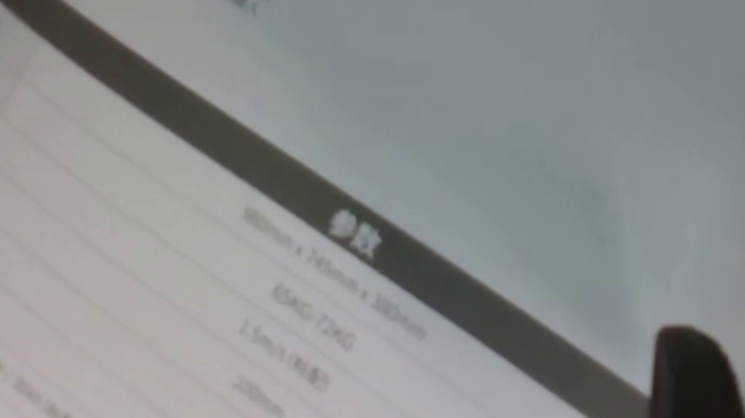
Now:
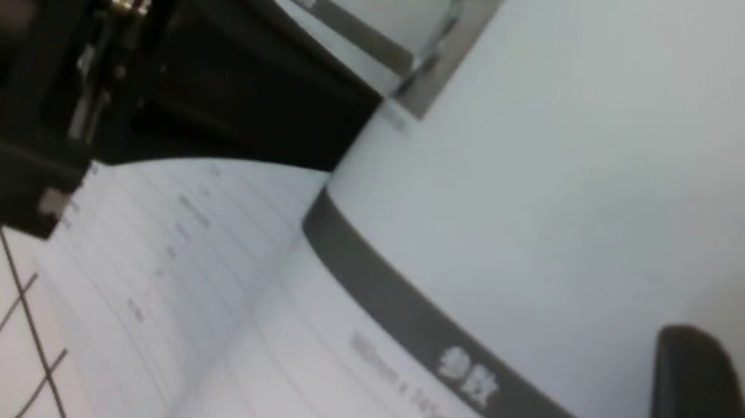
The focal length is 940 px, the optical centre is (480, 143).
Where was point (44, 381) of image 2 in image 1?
out of view
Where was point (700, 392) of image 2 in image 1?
on the gripper
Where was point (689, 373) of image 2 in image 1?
on the gripper
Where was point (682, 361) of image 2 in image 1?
on the gripper
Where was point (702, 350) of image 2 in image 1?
on the gripper
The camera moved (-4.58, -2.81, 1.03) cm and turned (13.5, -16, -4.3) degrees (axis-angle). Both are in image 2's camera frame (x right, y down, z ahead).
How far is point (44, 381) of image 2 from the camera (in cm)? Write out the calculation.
Match in image 1: out of view, so can't triangulate
Depth ≈ 28.2 cm
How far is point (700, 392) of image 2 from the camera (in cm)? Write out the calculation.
Match in image 1: it moves with the camera, so can't triangulate
Depth ≈ 9.6 cm
